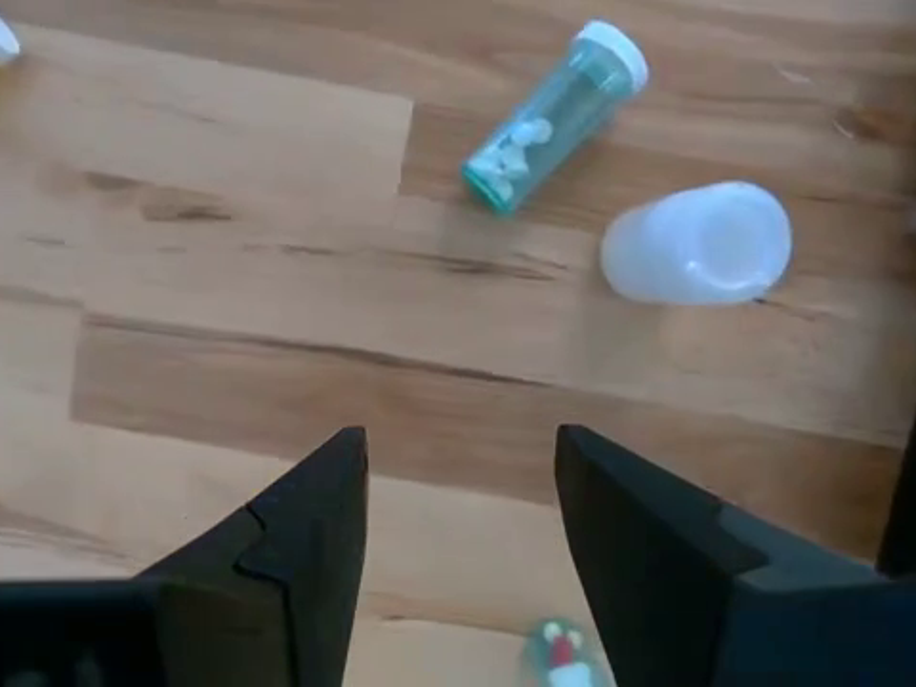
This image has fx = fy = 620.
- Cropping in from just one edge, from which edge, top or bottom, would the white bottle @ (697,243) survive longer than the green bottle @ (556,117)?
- Top
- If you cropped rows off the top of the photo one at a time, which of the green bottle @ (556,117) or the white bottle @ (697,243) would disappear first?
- The green bottle
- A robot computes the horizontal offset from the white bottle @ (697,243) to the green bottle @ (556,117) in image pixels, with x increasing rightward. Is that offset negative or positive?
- Negative
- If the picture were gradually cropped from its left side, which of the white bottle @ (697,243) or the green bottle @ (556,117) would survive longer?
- The white bottle
